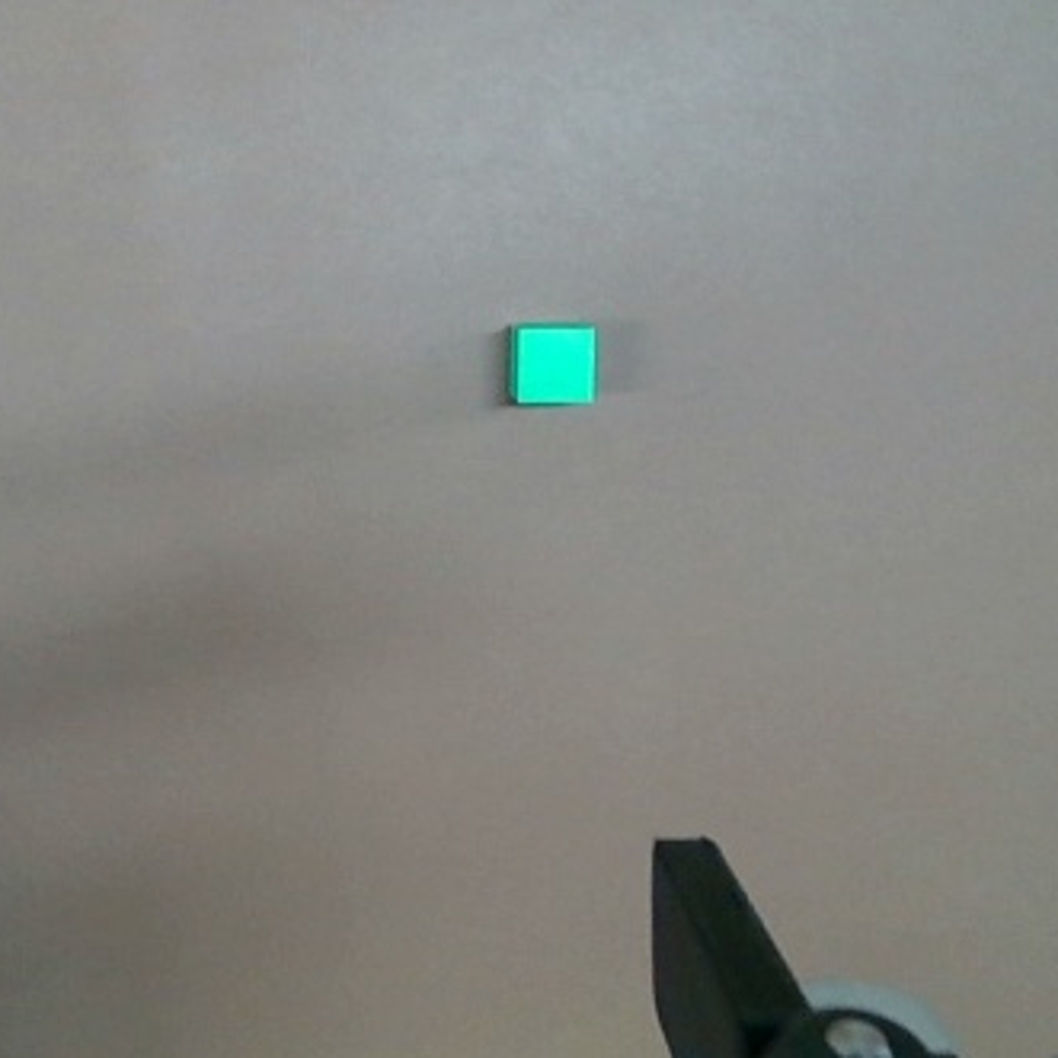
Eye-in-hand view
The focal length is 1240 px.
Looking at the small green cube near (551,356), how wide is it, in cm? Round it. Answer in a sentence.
The true width of the small green cube near (551,356) is 4 cm.
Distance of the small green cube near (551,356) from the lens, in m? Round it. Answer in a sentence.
The small green cube near (551,356) is at a depth of 0.58 m.
